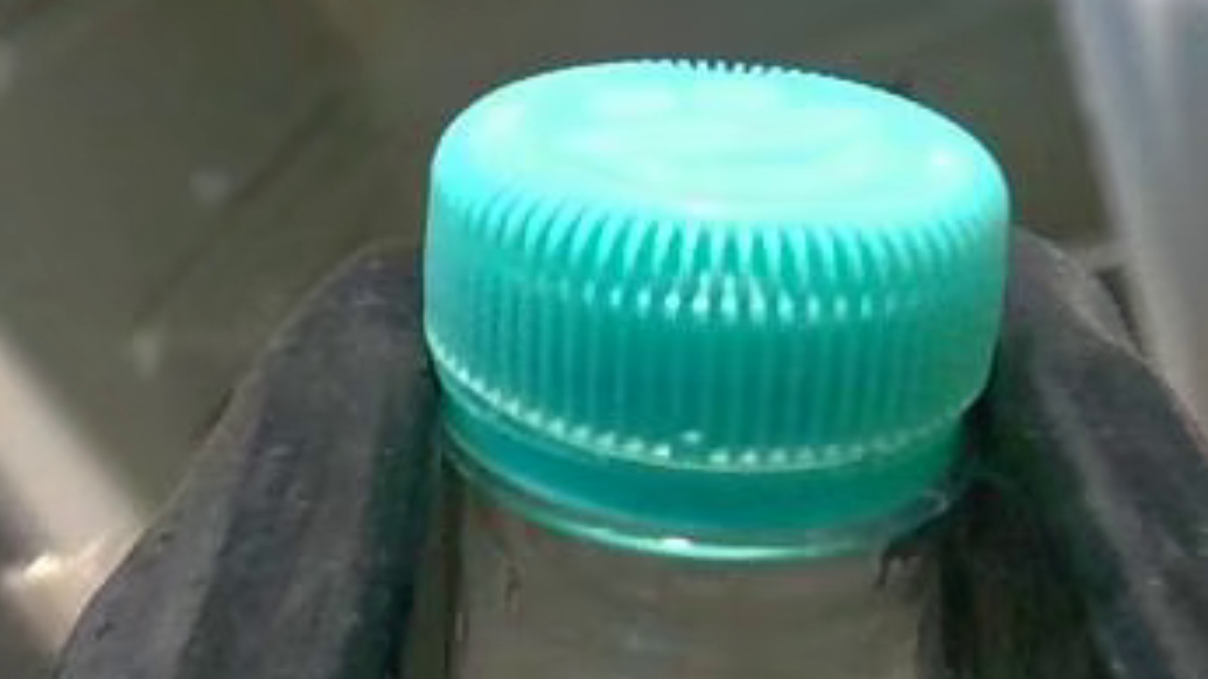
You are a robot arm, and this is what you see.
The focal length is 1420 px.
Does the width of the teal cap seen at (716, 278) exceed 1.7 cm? Yes.
